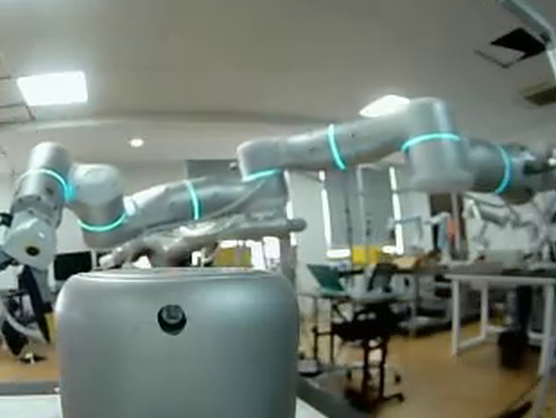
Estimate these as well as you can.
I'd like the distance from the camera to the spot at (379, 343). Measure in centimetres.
231.3 centimetres
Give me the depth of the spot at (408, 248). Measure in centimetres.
506.9 centimetres
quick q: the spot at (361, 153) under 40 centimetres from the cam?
no
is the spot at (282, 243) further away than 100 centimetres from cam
yes
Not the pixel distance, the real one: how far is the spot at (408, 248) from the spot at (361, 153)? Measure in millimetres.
4626 millimetres
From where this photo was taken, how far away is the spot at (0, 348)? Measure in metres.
3.581 metres
